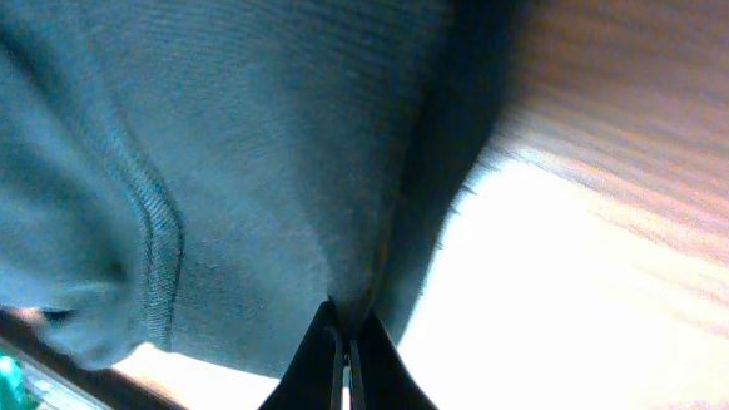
The left-right offset of the dark fabric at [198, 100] with respect to the end effector is 5 cm left.
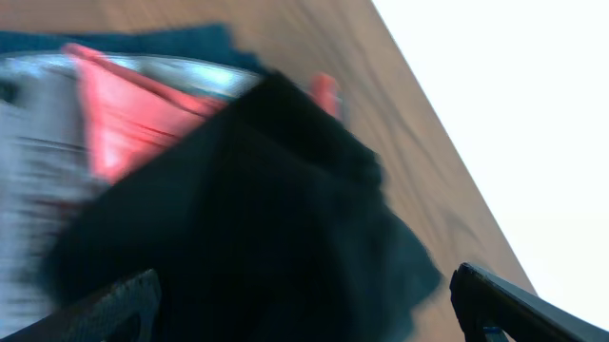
The left-right offset of the dark fabric at [202, 42] with respect to the end effector is 11 cm left.
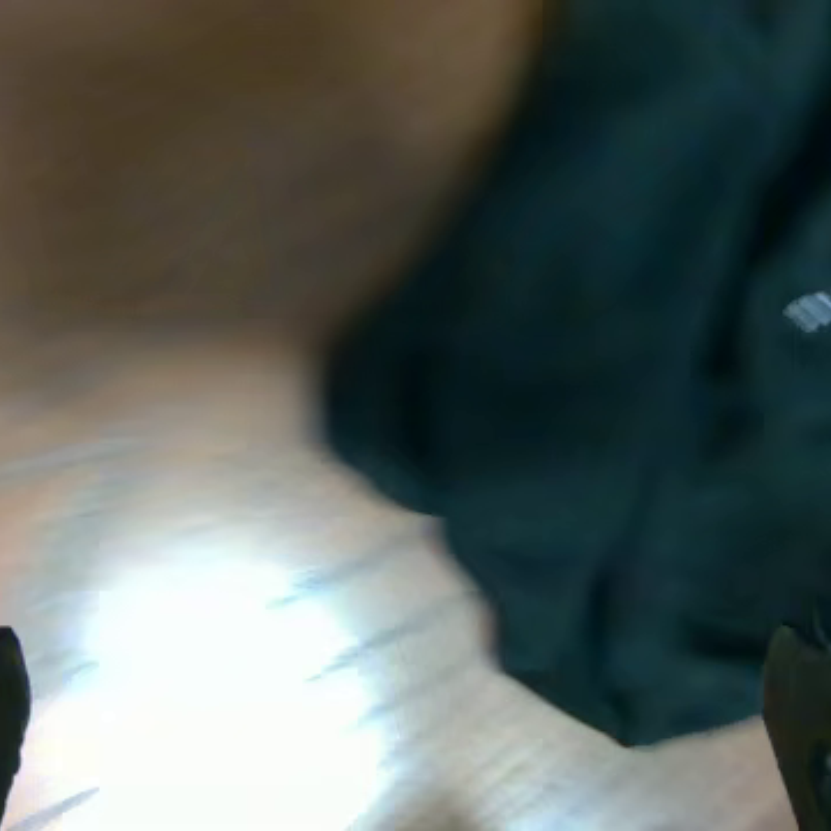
The left-right offset of the dark fabric at [730, 377] with respect to the end effector is 9 cm right.
